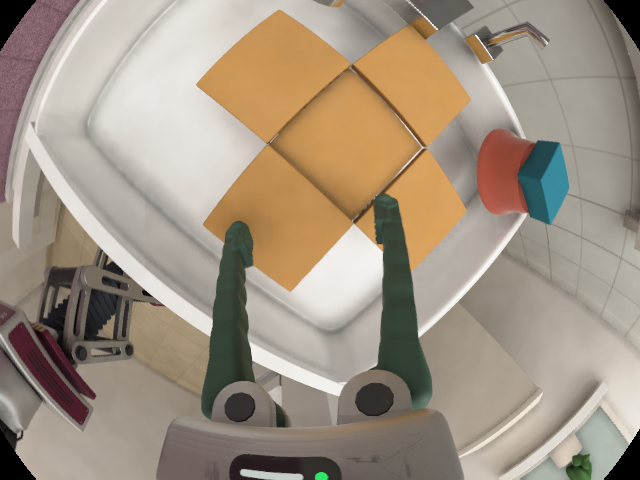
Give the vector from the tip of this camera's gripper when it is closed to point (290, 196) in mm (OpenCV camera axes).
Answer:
(-19, -23, 22)

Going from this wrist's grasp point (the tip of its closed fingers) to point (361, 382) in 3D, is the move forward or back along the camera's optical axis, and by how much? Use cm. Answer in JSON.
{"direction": "back", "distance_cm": 12.4}

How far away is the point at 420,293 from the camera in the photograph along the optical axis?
323mm

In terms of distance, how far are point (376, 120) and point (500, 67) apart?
0.569 meters

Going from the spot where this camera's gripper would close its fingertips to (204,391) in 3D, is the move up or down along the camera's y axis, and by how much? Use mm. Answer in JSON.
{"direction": "down", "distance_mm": 62}

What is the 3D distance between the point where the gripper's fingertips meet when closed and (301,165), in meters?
0.060

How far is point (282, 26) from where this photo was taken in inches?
5.38

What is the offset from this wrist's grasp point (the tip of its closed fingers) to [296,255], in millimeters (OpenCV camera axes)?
(-15, 30, 39)

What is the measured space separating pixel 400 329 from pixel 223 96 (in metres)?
0.211

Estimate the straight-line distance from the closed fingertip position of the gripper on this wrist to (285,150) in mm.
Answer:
73

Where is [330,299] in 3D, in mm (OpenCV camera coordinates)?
(19, 105, 387)

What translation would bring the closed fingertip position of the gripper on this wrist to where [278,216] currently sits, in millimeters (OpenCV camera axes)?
(-30, -6, 25)

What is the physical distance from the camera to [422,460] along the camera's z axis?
2.0cm

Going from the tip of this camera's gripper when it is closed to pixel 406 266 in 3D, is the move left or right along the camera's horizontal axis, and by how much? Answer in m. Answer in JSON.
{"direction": "right", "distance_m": 0.044}

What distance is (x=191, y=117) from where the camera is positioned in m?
0.253

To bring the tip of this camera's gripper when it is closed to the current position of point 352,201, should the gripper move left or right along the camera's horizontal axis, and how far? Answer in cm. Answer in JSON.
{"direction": "right", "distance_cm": 3.9}

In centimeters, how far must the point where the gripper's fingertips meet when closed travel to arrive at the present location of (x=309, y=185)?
4.0

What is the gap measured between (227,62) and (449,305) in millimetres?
387

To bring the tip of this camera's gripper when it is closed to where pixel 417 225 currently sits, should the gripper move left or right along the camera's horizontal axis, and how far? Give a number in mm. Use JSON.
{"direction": "right", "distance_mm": 111}

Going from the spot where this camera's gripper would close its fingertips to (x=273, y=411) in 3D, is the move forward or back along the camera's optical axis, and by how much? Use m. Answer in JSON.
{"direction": "back", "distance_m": 0.127}
